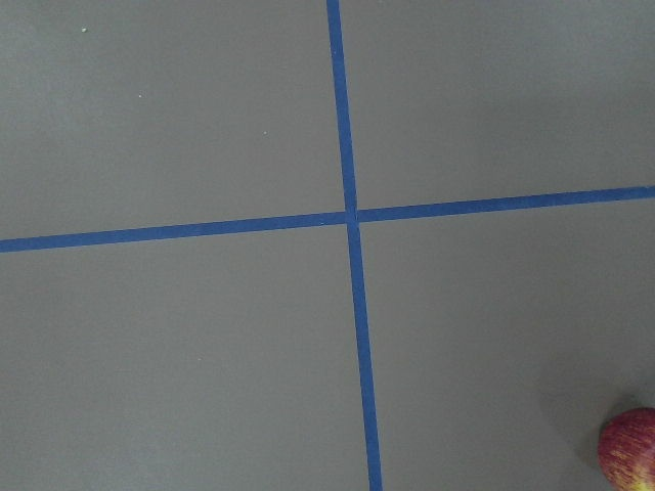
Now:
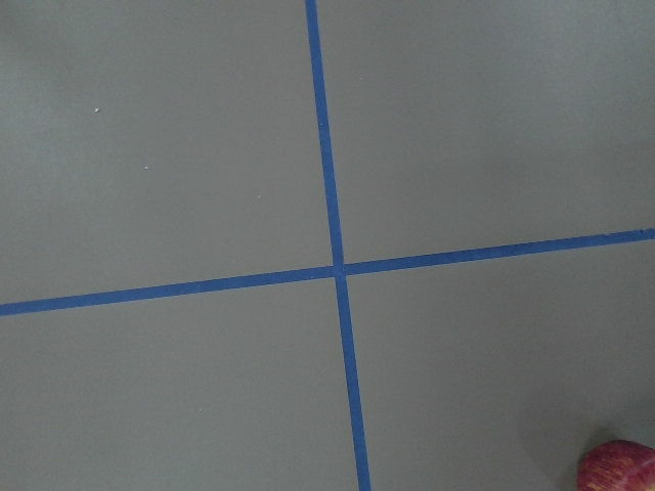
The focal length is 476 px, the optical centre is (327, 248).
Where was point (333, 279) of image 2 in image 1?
[344, 226]
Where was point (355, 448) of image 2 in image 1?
[363, 407]
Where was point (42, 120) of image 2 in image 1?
[25, 39]
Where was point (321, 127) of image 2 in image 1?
[337, 56]
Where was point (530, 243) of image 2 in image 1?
[562, 194]
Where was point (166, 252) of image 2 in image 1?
[162, 190]
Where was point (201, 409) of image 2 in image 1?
[198, 361]
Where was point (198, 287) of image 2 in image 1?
[196, 231]
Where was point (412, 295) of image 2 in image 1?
[431, 246]
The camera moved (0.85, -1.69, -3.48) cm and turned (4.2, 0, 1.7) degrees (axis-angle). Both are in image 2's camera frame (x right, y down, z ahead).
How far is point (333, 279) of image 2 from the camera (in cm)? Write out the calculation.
Match in image 1: (344, 226)
Lens distortion: small
Without the rotation = (344, 226) rotated by (-4.2, 0, -1.7) degrees = (344, 260)
Parallax in y = 260 − 279 = -19 px
Pixels from centre = 260 − 248 = 12 px
Depth = (focal length × move down − pixels from centre × move ahead) ÷ parallax = (476 × (-1.69) − 12 × (-3.48)) ÷ (-19) = (-804.44 − (-41.76)) ÷ (-19) = -762.68 ÷ (-19) = 40.1 cm
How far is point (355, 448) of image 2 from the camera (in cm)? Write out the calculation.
Match in image 1: (363, 407)
Lens distortion: small
Without the rotation = (363, 407) rotated by (-4.2, 0, -1.7) degrees = (369, 446)
Parallax in x = 369 − 355 = 14 px
Pixels from centre = 369 − 327 = 42 px
Depth = (focal length × move right − pixels from centre × move ahead) ÷ parallax = (476 × 0.85 − 42 × (-3.48)) ÷ 14 = (404.6 − (-146.16)) ÷ 14 = 550.76 ÷ 14 = 39.3 cm
